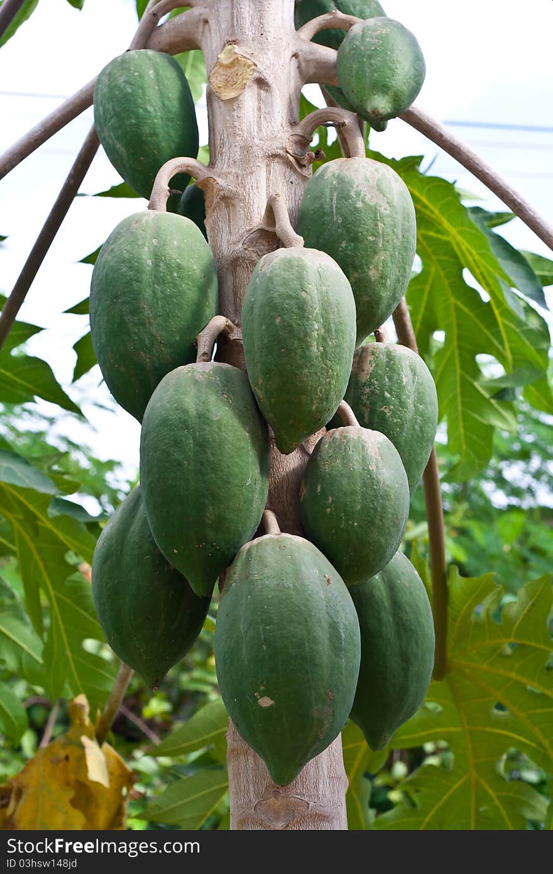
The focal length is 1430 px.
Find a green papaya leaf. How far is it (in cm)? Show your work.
Position in the image: (483, 712)
Edge pixels: (454, 828), (523, 586)
Apparent span = √((523 − 454)² + (828 − 586)²) = 252 px
True span ≈ 33.4 cm
Distance from the camera = focal length × true span / apparent span = 1430 × 33.4 / 252 = 189.5 cm
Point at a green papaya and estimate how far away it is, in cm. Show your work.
Position in the image: (286, 651)
Edge pixels: (279, 534), (292, 779)
Apparent span = √((292 − 279)² + (779 − 534)²) = 245 px
True span ≈ 18.7 cm
Distance from the camera = focal length × true span / apparent span = 1430 × 18.7 / 245 = 109.1 cm
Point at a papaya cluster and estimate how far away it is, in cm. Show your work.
Position in the image: (226, 414)
Edge pixels: (289, 781), (300, 5)
Apparent span = √((300 − 289)² + (781 − 5)²) = 776 px
True span ≈ 63.3 cm
Distance from the camera = focal length × true span / apparent span = 1430 × 63.3 / 776 = 116.6 cm
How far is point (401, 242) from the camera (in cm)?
121.8
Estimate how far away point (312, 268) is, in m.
1.137
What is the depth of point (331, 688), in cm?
109.7
